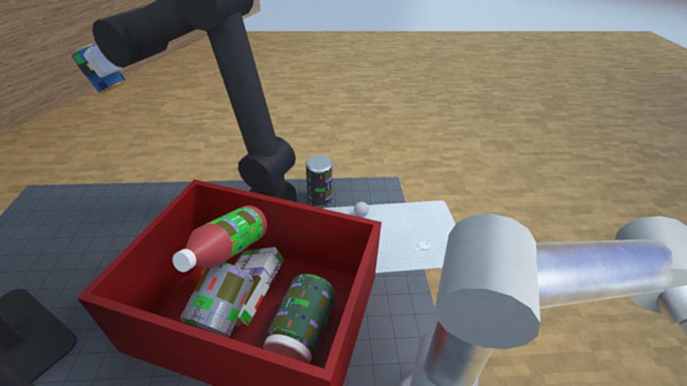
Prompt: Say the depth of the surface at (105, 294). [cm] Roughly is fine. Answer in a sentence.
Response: I'd estimate 59 cm.

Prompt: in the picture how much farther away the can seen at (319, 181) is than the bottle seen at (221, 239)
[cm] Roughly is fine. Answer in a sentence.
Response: My estimate is 33 cm.

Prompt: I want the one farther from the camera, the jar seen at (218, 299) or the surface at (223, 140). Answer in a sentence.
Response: The surface at (223, 140) is further.

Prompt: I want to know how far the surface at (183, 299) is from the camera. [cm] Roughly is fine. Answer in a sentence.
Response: That's 75 cm.

